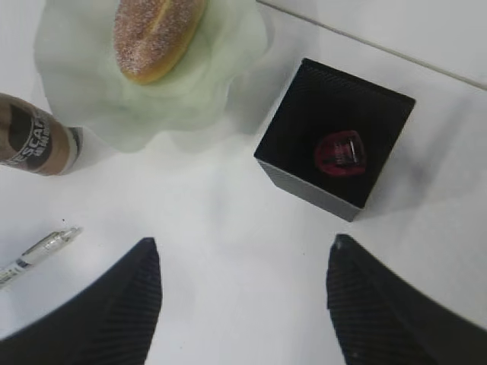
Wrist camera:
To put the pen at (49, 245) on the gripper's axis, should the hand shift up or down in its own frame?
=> down
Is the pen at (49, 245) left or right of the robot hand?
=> left
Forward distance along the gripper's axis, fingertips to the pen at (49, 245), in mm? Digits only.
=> 198
